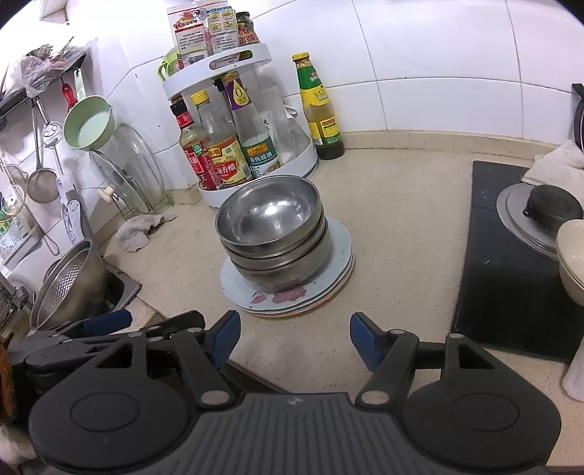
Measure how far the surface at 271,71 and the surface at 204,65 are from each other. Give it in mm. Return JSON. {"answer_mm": 280}
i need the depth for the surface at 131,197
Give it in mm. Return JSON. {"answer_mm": 642}
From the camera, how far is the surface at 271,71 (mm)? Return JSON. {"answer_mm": 598}
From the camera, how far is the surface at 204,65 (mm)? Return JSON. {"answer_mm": 380}
